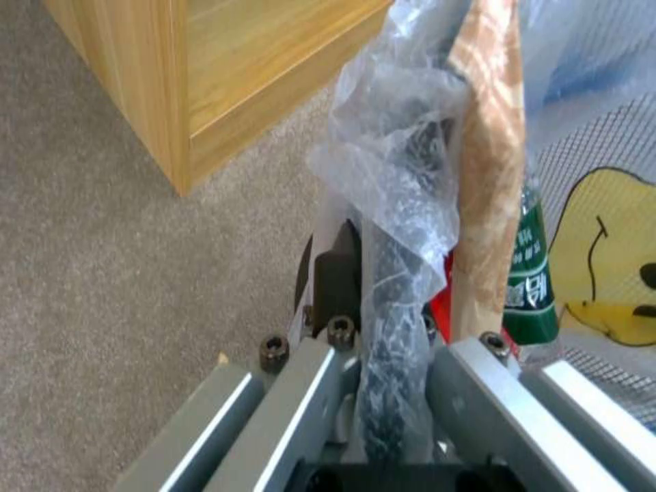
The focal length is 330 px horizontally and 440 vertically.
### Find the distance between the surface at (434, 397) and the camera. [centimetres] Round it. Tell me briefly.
From the lens, the surface at (434, 397) is about 10cm away.

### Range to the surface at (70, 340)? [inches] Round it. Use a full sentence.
In camera coordinates, the surface at (70, 340) has a depth of 15in.

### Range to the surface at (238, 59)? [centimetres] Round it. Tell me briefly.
The surface at (238, 59) is at a depth of 47cm.

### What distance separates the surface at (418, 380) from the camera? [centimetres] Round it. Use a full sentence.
The estimated depth of the surface at (418, 380) from the camera is 10cm.

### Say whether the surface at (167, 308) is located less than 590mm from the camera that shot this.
Yes

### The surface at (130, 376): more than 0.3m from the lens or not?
Yes

